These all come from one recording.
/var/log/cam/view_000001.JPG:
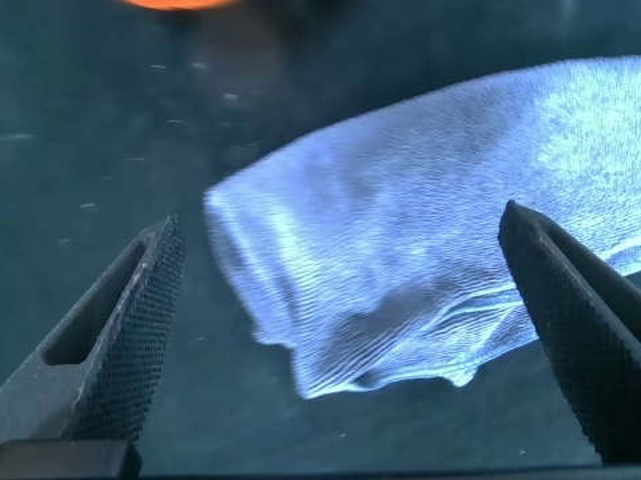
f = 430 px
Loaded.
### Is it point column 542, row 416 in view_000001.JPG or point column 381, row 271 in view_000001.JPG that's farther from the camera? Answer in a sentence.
Ranking point column 542, row 416 in view_000001.JPG and point column 381, row 271 in view_000001.JPG by depth, the farther comes out as point column 542, row 416 in view_000001.JPG.

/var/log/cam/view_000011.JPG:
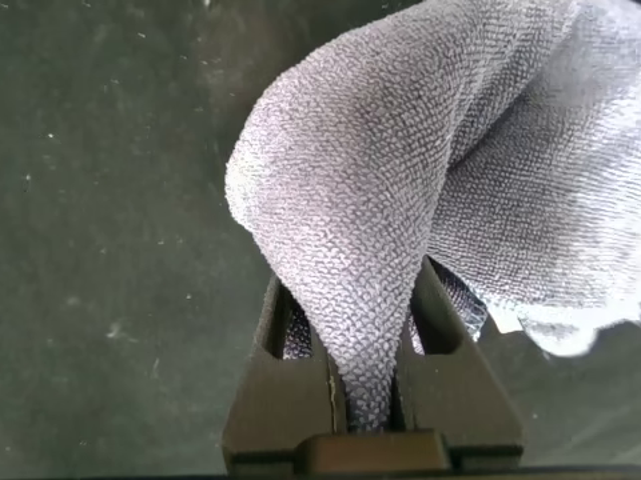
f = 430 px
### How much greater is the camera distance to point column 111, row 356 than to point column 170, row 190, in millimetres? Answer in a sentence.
The camera's distance to point column 111, row 356 is greater than its distance to point column 170, row 190 by 27 millimeters.

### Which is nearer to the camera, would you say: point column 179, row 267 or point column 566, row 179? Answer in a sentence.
For point column 179, row 267 versus point column 566, row 179, closer to the camera is point column 566, row 179.

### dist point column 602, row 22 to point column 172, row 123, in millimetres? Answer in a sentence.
Point column 602, row 22 and point column 172, row 123 are 122 millimeters apart.

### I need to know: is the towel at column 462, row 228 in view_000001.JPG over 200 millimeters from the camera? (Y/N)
N.

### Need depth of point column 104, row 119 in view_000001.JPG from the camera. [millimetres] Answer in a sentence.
Along the camera's viewing axis, point column 104, row 119 in view_000001.JPG is 133 millimeters out.

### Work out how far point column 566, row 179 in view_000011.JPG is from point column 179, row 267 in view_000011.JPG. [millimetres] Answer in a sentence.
The actual distance between point column 566, row 179 in view_000011.JPG and point column 179, row 267 in view_000011.JPG is close to 123 millimeters.

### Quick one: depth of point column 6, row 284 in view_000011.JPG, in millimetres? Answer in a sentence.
The distance from the camera to point column 6, row 284 in view_000011.JPG is 144 millimeters.

